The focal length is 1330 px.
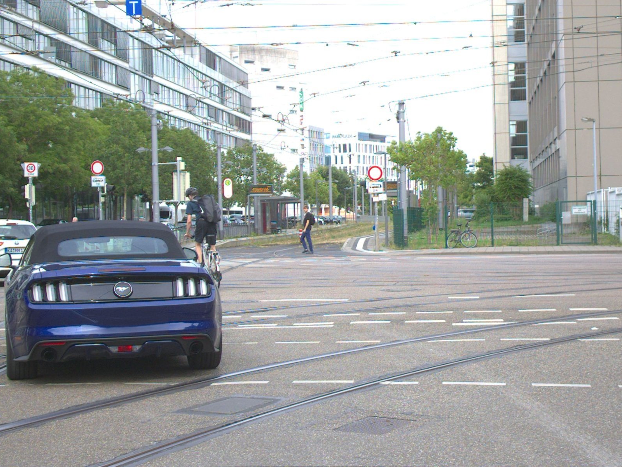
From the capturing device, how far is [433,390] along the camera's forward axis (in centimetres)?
1055

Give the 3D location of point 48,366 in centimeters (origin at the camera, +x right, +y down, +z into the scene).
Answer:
(-224, 113, 1137)

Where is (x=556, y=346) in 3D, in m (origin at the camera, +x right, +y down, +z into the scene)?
(2.45, 1.13, 13.32)

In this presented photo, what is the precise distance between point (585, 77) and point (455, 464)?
59809mm

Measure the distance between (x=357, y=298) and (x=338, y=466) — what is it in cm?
1377

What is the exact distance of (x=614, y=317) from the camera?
1659 centimetres

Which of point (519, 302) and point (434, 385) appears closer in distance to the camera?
point (434, 385)

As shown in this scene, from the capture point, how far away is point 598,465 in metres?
7.70

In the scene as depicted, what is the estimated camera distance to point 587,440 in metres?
8.44

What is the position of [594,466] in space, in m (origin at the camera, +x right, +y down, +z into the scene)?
(1.64, 1.33, 7.70)

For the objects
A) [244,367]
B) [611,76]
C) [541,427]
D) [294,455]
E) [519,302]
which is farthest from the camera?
[611,76]

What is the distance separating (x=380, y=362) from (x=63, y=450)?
4.61 metres

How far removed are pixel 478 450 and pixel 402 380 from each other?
2879mm

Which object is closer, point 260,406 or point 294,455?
point 294,455

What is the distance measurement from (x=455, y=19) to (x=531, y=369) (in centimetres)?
1864

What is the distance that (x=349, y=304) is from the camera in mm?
19751

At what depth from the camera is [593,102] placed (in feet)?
214

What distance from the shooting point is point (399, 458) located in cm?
781

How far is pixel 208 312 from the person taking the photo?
1097cm

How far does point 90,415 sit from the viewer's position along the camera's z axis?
31.3 ft

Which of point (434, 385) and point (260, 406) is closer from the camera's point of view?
point (260, 406)

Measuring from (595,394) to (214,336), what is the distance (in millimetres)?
3113

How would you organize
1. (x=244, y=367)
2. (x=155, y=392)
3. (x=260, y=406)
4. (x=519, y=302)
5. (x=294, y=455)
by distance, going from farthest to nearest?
(x=519, y=302)
(x=244, y=367)
(x=155, y=392)
(x=260, y=406)
(x=294, y=455)
